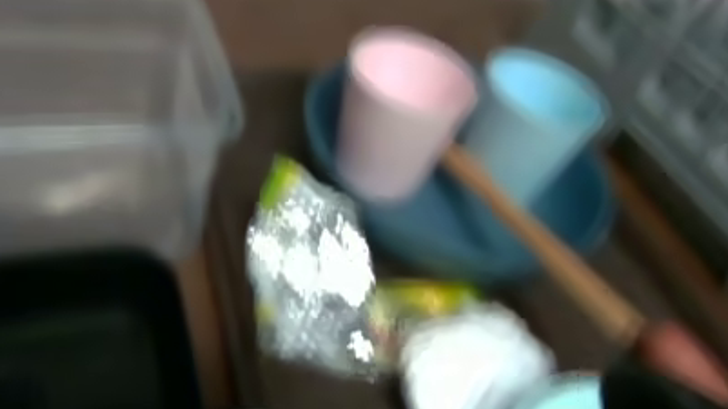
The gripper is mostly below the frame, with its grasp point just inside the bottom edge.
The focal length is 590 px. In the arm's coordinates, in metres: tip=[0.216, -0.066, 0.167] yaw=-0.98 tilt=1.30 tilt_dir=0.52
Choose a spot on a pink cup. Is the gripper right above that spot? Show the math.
Pink cup: pixel (416, 126)
Spot straight below the gripper: below the image
Offset right in the image ~ 0.077 m
Offset up in the image ~ 0.211 m
Image right, in the arm's axes = (cos(yaw), sin(yaw)) = (cos(-0.98), sin(-0.98)) = (0.557, -0.830)
Image up, in the arm's axes = (-sin(yaw), cos(yaw)) = (0.830, 0.557)
Move = offset right * image right + offset up * image up = 0.077 * (0.557, -0.830) + 0.211 * (0.830, 0.557) = (0.218, 0.054) m
New position = tip + move = (0.216, -0.066) + (0.218, 0.054) = (0.434, -0.012) m
Distance to move = sqrt(0.218**2 + 0.054**2) = 0.225 m
Lined up (within 0.02 m)? 0.225 >= 0.02, so no
